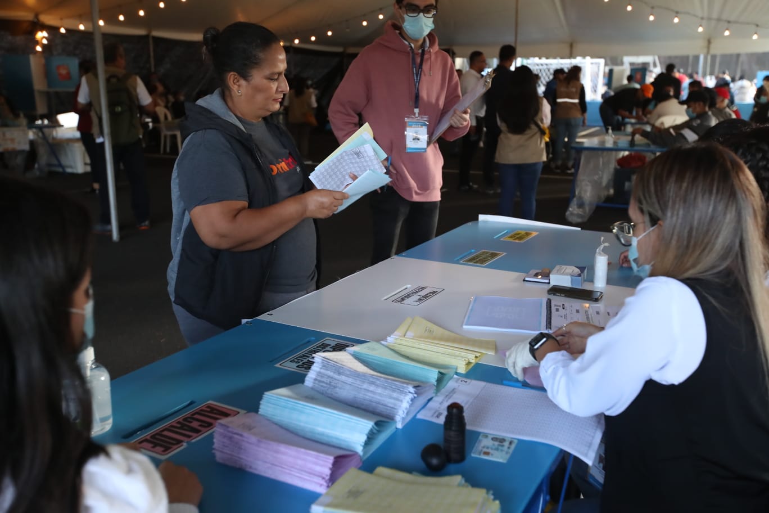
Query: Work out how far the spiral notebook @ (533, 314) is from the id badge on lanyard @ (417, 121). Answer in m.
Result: 1.38 meters
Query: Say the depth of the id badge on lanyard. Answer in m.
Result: 4.16 meters
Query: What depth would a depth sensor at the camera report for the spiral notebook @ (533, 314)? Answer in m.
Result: 3.04 meters
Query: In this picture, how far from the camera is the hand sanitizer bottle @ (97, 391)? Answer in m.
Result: 2.33 meters
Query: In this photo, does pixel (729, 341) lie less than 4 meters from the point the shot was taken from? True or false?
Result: True
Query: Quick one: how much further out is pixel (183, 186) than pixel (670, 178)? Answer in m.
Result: 0.68 meters
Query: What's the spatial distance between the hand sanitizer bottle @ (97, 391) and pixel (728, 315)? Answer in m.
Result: 1.46 meters
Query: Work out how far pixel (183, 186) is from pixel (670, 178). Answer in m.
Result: 1.44 meters
